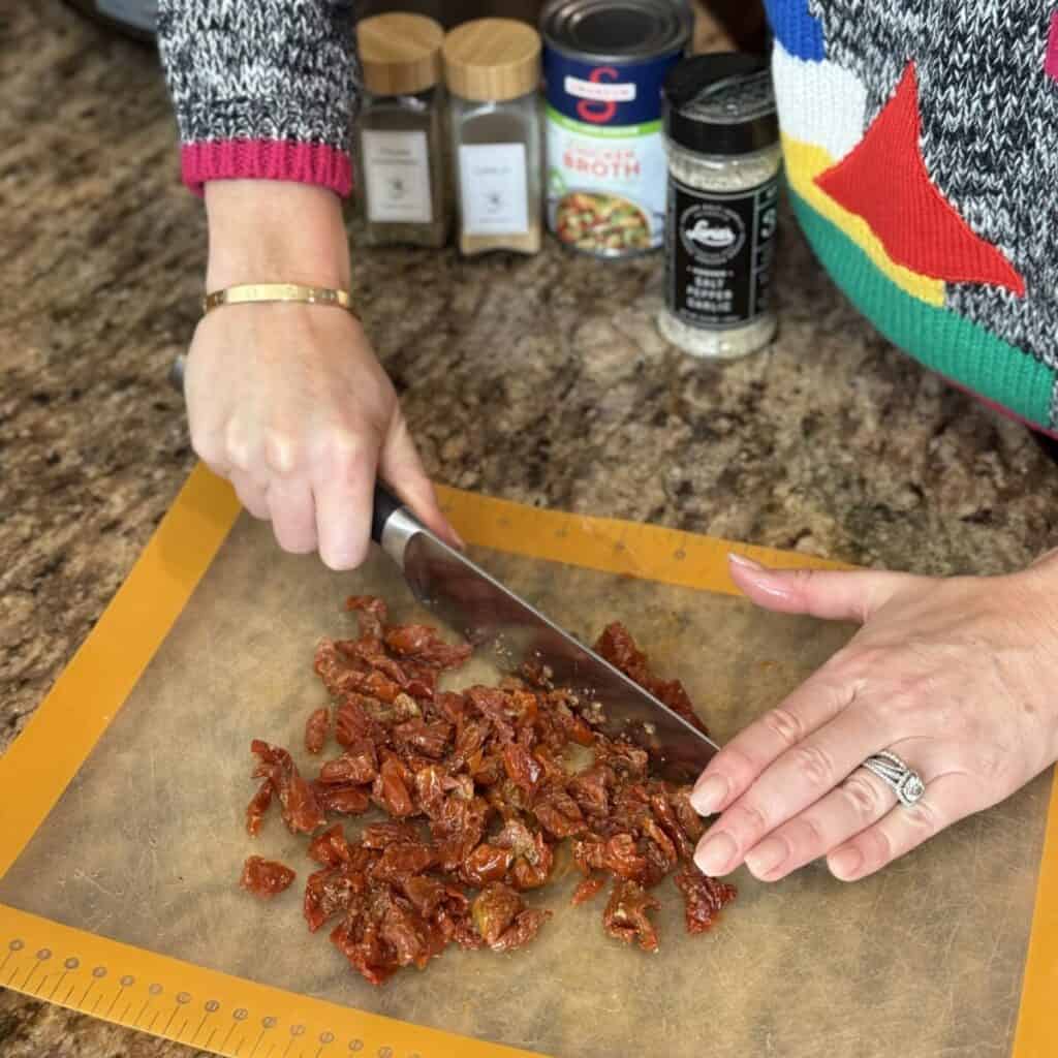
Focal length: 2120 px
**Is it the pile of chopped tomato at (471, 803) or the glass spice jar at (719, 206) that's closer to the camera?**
the pile of chopped tomato

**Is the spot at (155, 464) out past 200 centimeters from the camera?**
nope

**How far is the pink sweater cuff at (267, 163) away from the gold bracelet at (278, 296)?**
5.8 centimeters

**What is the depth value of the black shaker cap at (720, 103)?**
96.5 centimeters

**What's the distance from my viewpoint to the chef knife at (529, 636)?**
88.9 centimeters

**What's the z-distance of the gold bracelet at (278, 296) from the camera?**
88.3 centimeters

